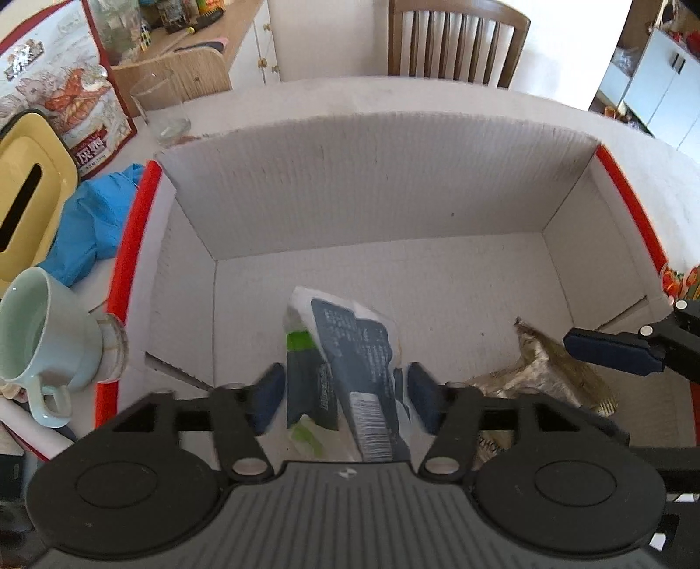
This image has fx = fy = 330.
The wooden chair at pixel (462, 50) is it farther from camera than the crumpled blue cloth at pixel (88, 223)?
Yes.
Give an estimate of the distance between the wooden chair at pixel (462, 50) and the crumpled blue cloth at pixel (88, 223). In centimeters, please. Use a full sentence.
The 3D distance between the wooden chair at pixel (462, 50) and the crumpled blue cloth at pixel (88, 223) comes to 106.1 centimeters.
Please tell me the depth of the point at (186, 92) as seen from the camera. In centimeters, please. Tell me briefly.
The point at (186, 92) is at a depth of 35.0 centimeters.
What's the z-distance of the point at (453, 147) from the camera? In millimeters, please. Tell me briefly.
The point at (453, 147) is at a depth of 167 millimeters.
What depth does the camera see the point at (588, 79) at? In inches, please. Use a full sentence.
The distance from the camera to the point at (588, 79) is 33.1 inches.
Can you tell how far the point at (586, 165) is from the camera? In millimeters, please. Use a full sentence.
The z-distance from the camera to the point at (586, 165) is 168 millimeters.
